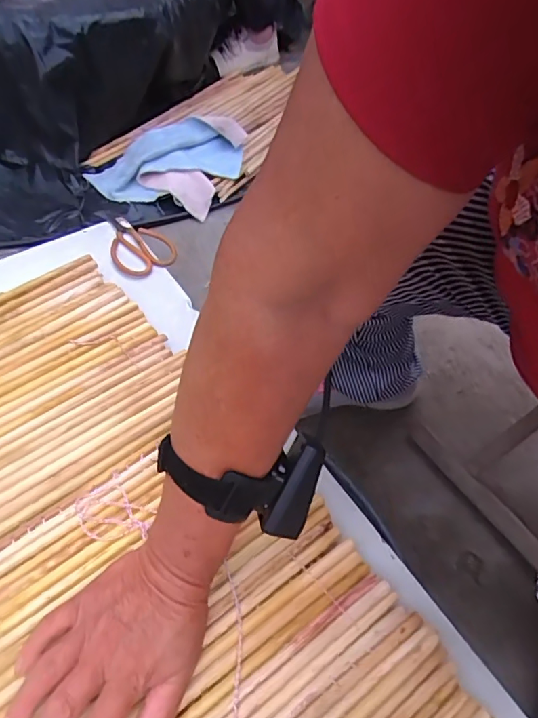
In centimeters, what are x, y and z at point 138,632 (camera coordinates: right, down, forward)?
(-8.7, 18.3, 31.5)

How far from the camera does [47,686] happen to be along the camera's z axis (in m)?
0.30

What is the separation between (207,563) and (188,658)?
63 mm

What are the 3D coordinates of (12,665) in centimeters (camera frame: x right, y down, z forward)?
(-17.9, 21.4, 32.2)

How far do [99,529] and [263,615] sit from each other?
14.5cm

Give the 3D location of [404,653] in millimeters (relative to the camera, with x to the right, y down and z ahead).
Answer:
(98, 217, 363)

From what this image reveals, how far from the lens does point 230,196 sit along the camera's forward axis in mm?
988

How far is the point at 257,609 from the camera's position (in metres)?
0.37

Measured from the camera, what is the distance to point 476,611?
0.59 m

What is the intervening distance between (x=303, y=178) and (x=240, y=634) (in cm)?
31.6

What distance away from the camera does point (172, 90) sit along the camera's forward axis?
1114 millimetres

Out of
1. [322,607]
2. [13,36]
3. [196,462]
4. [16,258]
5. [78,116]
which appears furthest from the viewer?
[78,116]

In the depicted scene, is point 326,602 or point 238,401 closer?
point 238,401

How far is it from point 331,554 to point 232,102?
1059 mm

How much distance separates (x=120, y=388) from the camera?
1.536ft

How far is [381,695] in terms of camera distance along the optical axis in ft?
1.14

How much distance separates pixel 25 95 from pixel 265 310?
90.3cm

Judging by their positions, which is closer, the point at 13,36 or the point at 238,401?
the point at 238,401

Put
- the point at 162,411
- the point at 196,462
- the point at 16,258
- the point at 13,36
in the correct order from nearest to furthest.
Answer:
the point at 196,462, the point at 162,411, the point at 16,258, the point at 13,36

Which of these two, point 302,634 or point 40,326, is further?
point 40,326

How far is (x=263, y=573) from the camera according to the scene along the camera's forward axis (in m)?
0.39

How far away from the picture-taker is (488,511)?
2.170 feet

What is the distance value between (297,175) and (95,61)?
3.093 feet
